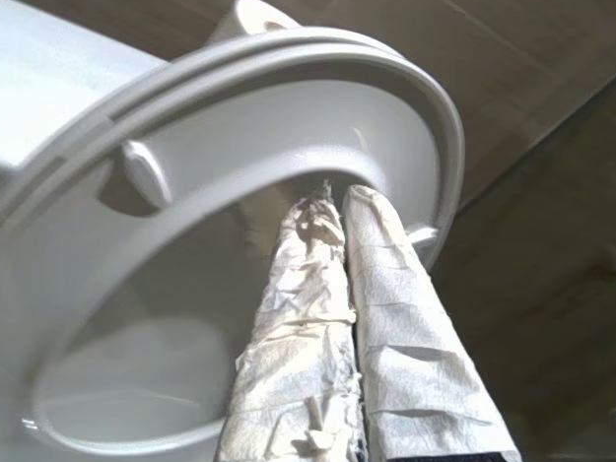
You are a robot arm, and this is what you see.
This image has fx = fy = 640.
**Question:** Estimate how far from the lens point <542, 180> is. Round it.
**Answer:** approx. 89 centimetres

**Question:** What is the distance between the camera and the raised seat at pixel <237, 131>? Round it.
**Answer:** approx. 36 centimetres

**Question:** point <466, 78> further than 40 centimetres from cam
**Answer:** yes

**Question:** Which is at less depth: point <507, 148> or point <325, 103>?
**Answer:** point <325, 103>

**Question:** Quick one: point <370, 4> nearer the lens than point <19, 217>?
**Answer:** no

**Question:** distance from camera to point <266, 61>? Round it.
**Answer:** approx. 33 centimetres

